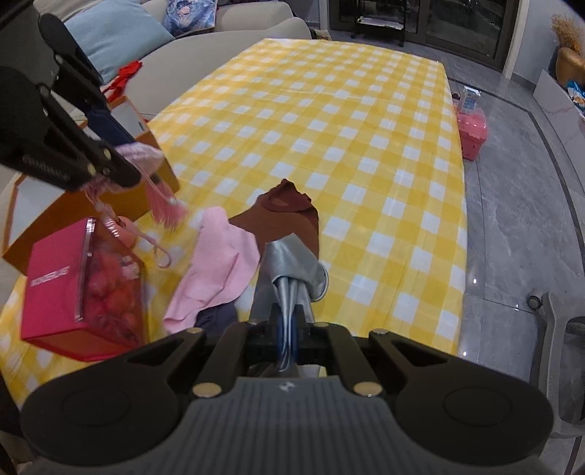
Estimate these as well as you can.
The real-world distance between the orange paper bag near [110, 205] and the silver-grey cloth near [289, 262] is approximately 32 cm.
Compared with the silver-grey cloth near [289, 262], the orange paper bag near [110, 205] is farther from the lens by 18 cm.
Straight-line distance, the red gift box near [62, 288] to the pink basket near [473, 131]: 123 cm.
